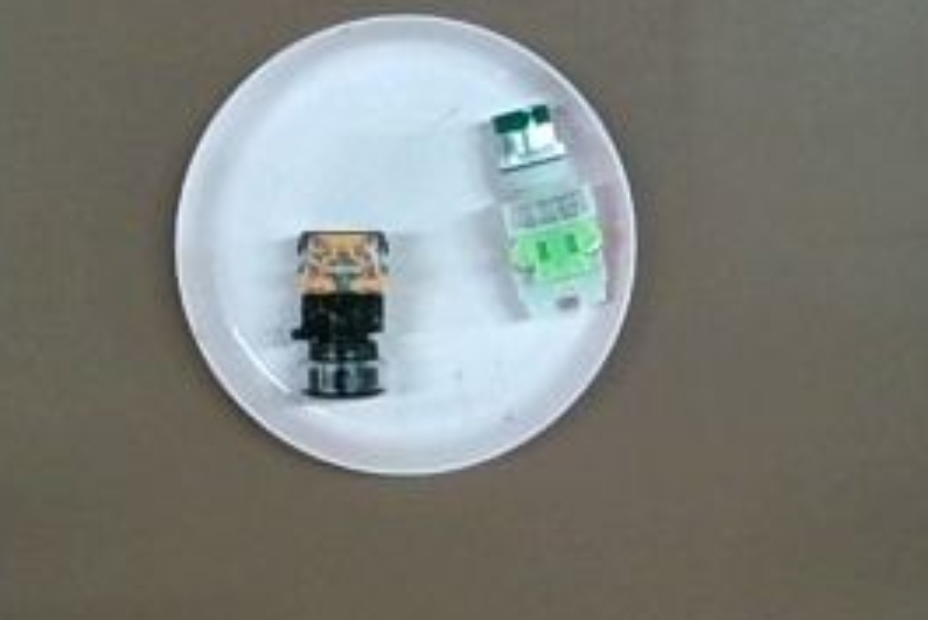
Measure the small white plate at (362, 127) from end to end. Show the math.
Actual size ≈ 18.7 cm
Opposite edges: (406, 15), (406, 474)
Size in the image = 474 - 15 = 459 px
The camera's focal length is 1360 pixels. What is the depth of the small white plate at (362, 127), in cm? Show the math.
Depth = focal length × actual size / size in the image = 1360 × 18.7 / 459 = 55.4 cm
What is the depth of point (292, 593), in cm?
56.5
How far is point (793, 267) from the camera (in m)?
0.57
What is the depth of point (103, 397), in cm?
55.7
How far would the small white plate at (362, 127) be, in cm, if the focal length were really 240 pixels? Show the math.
Depth = focal length × actual size / size in the image = 240 × 18.7 / 459 = 9.8 cm
